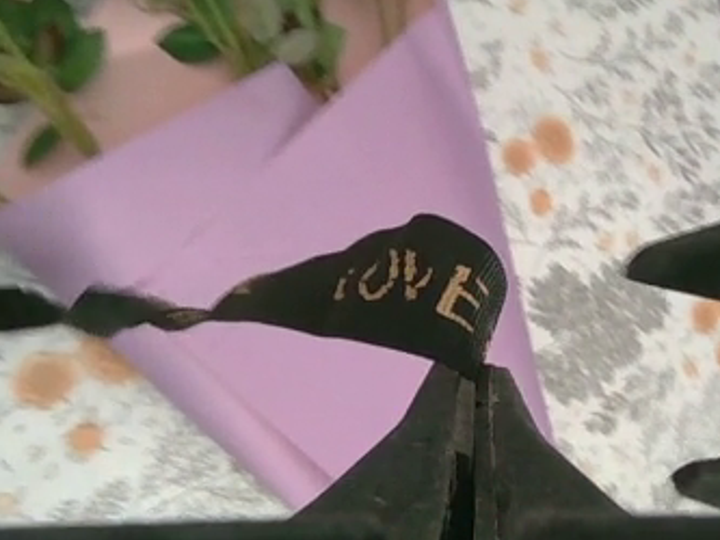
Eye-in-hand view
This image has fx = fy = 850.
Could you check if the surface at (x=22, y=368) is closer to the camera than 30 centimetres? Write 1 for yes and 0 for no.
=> 0
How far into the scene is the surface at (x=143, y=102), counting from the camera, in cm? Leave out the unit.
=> 52.4
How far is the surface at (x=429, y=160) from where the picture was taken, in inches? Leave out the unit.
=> 21.1
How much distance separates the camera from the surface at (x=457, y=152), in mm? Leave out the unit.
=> 552
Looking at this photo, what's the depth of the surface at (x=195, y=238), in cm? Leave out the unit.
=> 46.2
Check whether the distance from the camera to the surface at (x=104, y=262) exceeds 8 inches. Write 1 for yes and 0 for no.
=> 1
